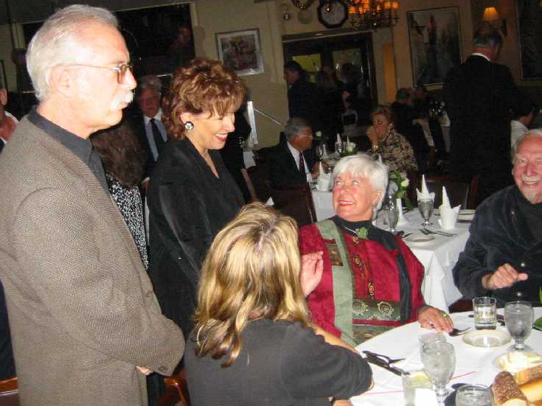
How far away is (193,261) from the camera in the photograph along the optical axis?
7.03 feet

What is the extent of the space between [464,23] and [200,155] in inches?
477

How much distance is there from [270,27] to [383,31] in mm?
3091

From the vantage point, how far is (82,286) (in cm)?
138

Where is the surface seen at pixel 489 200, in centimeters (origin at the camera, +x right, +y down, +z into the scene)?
(98, -1, 271)

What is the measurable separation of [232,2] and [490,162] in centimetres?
747

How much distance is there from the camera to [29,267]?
1375 millimetres

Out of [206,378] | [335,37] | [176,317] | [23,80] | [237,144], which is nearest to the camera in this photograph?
[206,378]

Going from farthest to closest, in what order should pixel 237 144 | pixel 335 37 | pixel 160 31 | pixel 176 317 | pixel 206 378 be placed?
pixel 335 37
pixel 160 31
pixel 237 144
pixel 176 317
pixel 206 378

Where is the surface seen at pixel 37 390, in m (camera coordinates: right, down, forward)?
(-0.59, 0.48, 1.54)

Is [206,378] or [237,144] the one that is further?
[237,144]

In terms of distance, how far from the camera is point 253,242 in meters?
1.45

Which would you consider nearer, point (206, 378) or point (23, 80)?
point (206, 378)

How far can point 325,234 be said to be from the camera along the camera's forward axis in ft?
8.03

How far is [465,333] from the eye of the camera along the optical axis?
6.43ft

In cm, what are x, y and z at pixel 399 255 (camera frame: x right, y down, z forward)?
(51, 21, 242)

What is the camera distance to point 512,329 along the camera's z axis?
1783mm

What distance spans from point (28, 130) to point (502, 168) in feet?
13.4

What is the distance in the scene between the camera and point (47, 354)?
4.90ft

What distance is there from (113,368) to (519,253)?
183 cm

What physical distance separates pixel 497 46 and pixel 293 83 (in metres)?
4.12

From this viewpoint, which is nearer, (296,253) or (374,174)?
(296,253)

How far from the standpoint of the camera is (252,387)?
4.47 feet
